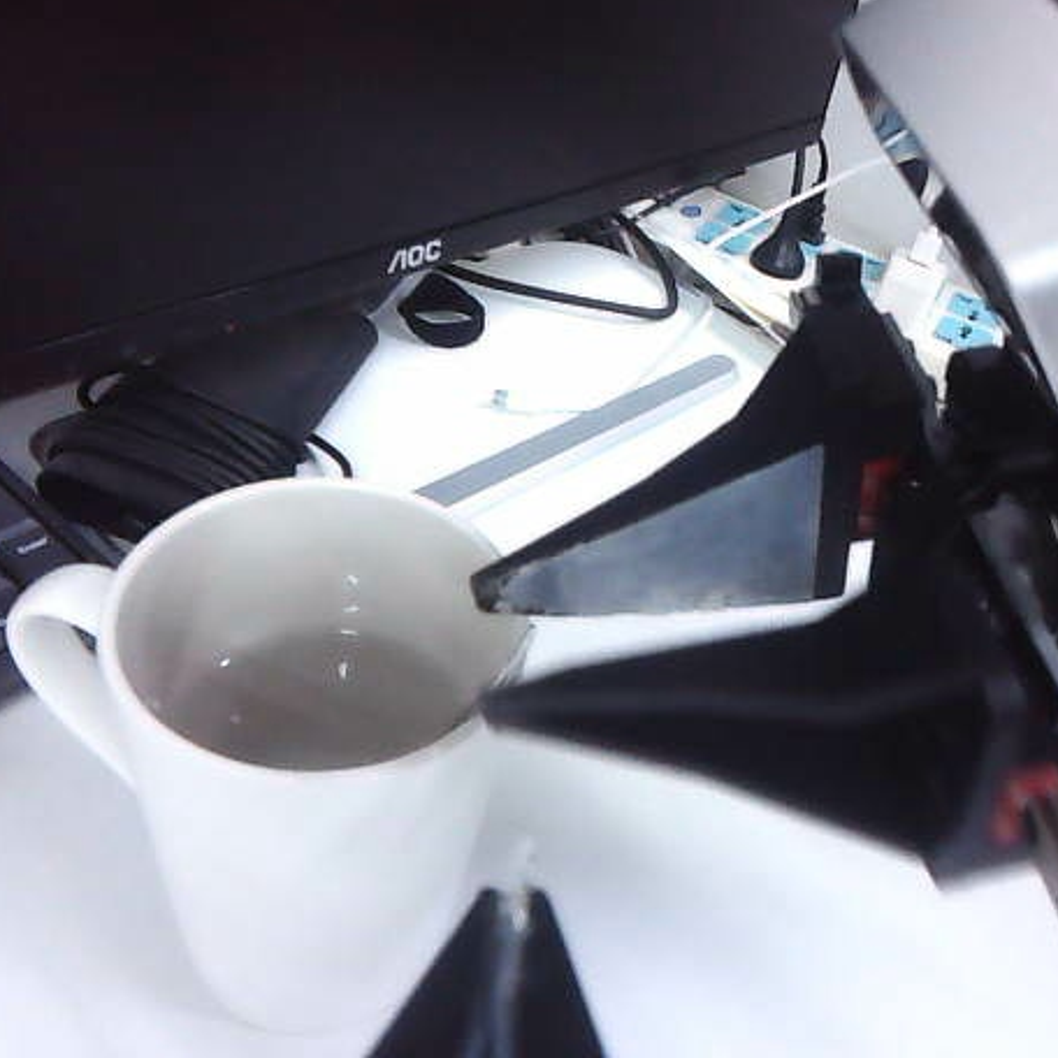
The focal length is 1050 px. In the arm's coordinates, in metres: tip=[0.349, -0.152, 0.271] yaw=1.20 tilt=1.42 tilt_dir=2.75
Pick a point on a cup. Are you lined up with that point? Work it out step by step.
Cup: pixel (309, 824)
Spot straight below the gripper: below the picture
Gap right in the picture ≈ -0.035 m
Gap up in the picture ≈ 0.063 m
Picture right, in the arm's axes = (cos(yaw), sin(yaw)) = (cos(1.20), sin(1.20)) = (0.362, 0.932)
Picture up, in the arm's axes = (-sin(yaw), cos(yaw)) = (-0.932, 0.362)
Move = gap right · picture right + gap up · picture up = -0.035 · (0.362, 0.932) + 0.063 · (-0.932, 0.362) = (-0.071, -0.010) m
Goal = tip + move = (0.349, -0.152) + (-0.071, -0.010) = (0.278, -0.162) m
Distance to move = √((-0.071)² + (-0.010)²) = 0.072 m
Lined up (within 0.02 m)? 0.072 ≥ 0.02, so no
